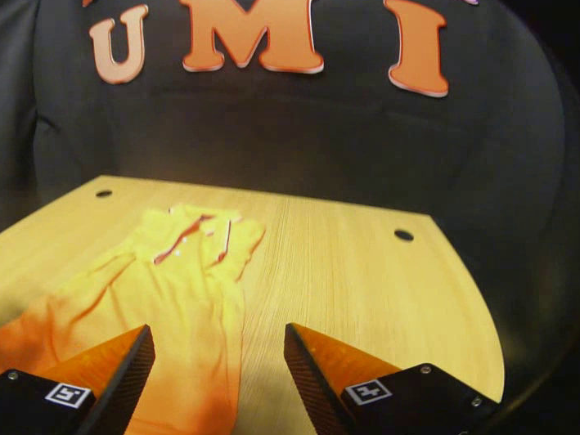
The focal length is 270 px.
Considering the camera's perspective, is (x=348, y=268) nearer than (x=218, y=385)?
No

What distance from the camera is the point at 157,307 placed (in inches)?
11.34

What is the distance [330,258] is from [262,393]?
0.989ft

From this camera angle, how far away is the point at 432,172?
0.65 m

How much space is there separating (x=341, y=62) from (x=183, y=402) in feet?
2.40

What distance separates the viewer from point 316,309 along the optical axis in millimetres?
346

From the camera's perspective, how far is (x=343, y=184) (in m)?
0.71

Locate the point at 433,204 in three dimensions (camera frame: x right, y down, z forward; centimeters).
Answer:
(43.8, -4.1, 70.4)

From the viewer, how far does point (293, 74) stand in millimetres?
548

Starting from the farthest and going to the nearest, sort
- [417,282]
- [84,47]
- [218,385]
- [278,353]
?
[84,47] > [417,282] > [278,353] > [218,385]

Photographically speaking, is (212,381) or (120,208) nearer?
(212,381)

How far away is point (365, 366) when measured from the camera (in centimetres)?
9.8

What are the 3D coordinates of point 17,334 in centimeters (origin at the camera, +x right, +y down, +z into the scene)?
(-31.3, 17.4, 15.7)

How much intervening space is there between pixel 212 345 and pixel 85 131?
0.86m

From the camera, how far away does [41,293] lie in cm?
24.1

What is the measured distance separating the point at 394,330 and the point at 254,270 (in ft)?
0.80

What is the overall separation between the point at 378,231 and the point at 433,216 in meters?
0.27

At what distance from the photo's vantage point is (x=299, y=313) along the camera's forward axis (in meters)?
0.34

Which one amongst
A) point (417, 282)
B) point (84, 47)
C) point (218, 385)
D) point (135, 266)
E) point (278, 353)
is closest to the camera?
point (218, 385)

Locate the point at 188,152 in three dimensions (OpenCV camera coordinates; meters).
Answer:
(-0.283, -0.215, 0.697)

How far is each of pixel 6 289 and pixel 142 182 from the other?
1.955ft

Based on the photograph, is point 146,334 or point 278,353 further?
point 278,353

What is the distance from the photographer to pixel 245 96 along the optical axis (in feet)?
1.94
